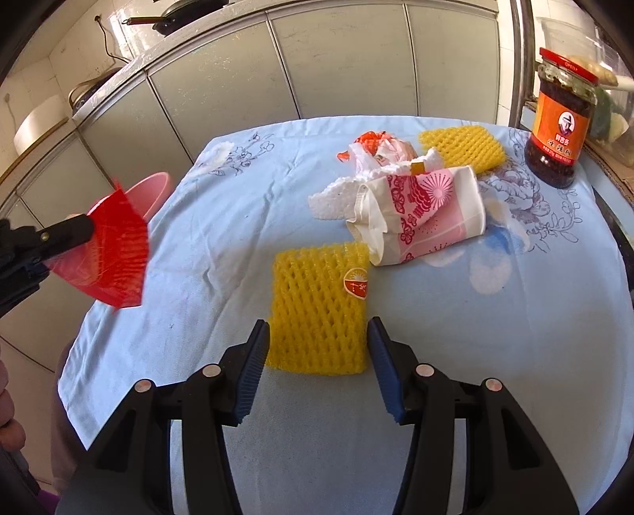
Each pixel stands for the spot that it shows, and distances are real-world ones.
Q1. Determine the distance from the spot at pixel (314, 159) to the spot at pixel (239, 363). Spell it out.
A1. Twenty-one centimetres

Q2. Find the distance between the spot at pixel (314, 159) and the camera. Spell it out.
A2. Twenty-four centimetres

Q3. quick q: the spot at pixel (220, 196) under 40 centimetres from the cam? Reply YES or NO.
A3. YES

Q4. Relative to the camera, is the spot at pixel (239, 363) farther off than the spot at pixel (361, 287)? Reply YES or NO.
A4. NO

